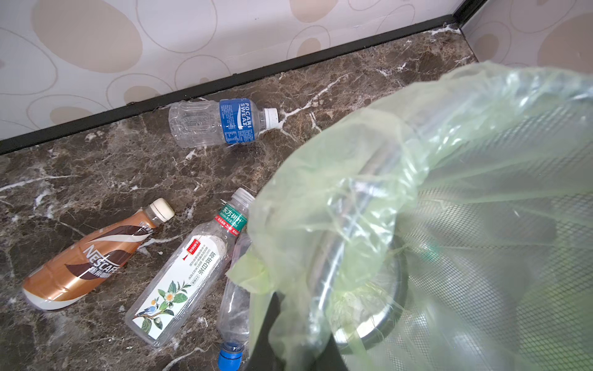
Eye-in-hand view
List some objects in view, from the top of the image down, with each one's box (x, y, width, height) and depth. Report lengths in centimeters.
- clear bottle blue label: [219, 99, 36, 45], 30.9 cm
- brown Nescafe bottle: [23, 198, 151, 112], 24.3 cm
- clear bottle white label: [132, 235, 92, 104], 26.3 cm

